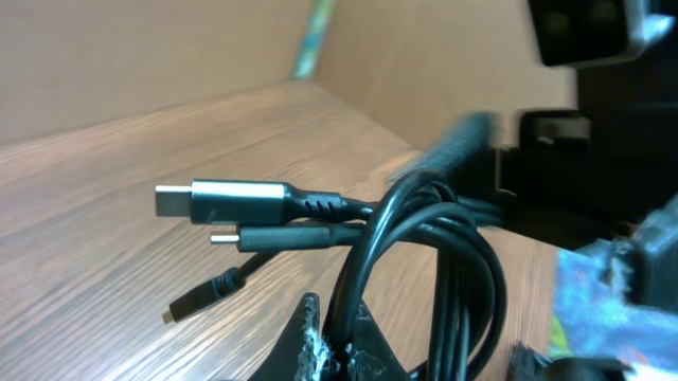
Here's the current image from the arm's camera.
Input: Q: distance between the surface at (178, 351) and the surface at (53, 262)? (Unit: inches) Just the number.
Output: 7.1
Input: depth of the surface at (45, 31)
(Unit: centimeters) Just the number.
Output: 45.0
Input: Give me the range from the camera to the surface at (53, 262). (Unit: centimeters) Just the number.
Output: 38.8
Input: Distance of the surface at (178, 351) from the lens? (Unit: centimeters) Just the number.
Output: 36.5
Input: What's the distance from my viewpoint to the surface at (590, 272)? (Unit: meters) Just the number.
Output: 0.833
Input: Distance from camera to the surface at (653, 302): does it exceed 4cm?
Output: Yep
